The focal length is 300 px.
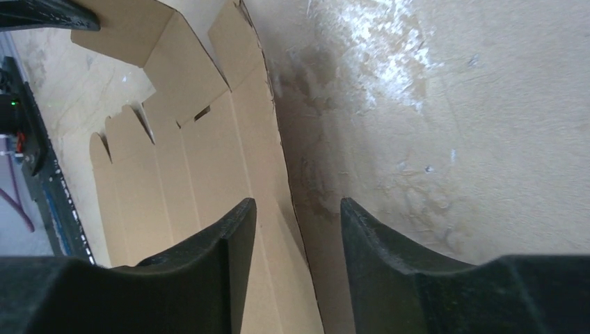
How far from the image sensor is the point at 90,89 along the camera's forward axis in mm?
355

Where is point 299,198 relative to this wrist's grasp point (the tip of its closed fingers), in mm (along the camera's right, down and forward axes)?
(1, 2, 50)

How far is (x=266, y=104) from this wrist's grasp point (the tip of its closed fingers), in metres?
0.060

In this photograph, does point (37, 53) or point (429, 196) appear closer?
point (429, 196)

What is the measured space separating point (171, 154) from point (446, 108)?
0.221 metres

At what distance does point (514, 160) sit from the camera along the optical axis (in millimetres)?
132

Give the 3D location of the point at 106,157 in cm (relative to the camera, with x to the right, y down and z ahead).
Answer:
(-22.5, -1.7, 34.7)

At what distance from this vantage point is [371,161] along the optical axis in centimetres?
16.9

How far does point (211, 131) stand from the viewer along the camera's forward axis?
8.72 inches

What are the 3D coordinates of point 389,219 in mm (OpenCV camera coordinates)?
(49, 26, 167)

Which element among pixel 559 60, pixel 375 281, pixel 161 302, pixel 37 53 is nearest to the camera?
pixel 161 302

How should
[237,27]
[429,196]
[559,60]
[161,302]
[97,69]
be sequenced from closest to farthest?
[161,302] → [559,60] → [429,196] → [237,27] → [97,69]

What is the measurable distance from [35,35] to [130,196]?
1.067ft

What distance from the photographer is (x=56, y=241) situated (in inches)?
17.86

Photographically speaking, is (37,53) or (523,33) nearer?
(523,33)

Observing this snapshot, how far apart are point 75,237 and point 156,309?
474 mm

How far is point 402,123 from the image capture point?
15.8cm

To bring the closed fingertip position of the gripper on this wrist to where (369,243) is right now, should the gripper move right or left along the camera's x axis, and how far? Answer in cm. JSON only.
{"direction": "right", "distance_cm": 2.1}

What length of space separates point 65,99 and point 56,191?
0.143m

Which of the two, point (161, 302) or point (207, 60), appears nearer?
point (161, 302)

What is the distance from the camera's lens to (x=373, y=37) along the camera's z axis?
16.1 centimetres

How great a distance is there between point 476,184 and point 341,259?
0.287ft

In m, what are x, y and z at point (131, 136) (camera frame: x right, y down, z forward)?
(-0.175, -0.037, 0.310)

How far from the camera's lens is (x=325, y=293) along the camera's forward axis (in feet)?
0.640

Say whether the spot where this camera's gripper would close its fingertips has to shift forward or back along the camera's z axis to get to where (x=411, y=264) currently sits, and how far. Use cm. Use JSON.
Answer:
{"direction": "back", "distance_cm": 8.2}

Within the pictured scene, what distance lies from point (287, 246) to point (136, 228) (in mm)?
220

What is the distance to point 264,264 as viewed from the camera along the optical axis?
20.0cm
